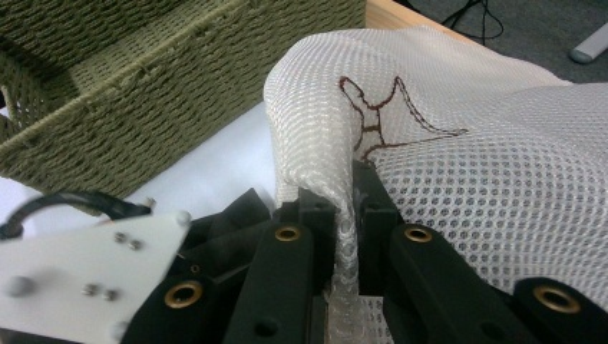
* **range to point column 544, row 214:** 12.2 centimeters.
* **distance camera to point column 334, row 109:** 11.5 centimeters.
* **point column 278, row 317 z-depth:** 5.0 centimeters.
